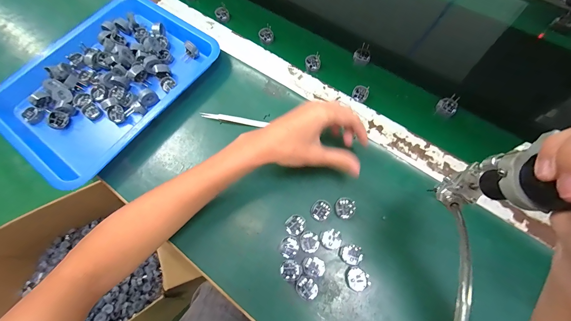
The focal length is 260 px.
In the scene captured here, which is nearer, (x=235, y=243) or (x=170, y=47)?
(x=235, y=243)

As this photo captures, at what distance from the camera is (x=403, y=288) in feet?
1.036

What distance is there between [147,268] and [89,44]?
66.6cm

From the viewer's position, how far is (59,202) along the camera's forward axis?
80.1 centimetres

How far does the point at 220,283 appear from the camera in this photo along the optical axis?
33.5 centimetres

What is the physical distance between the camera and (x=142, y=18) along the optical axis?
1.661 feet

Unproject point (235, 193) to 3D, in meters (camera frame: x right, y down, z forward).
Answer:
(-0.072, 0.047, 0.374)

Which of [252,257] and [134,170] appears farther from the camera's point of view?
[134,170]

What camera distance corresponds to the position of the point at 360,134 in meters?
0.330

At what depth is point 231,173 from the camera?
0.986ft

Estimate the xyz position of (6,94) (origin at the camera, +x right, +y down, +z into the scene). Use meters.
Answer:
(-0.472, -0.112, 0.440)

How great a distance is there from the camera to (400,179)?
1.213 ft

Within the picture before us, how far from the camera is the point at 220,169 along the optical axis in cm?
30.1

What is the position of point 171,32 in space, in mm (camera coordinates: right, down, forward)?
(-219, -244, 499)

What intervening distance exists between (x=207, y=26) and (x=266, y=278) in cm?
46.5

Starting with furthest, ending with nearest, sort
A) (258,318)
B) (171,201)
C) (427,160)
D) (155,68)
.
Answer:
(155,68)
(427,160)
(258,318)
(171,201)

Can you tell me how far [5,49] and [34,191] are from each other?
1.232 metres

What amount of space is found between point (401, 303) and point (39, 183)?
1856 millimetres

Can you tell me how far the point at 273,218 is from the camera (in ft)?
1.200

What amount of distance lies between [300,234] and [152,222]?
0.180m

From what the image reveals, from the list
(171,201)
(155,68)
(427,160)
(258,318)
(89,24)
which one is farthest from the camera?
(89,24)

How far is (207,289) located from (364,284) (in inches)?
12.68
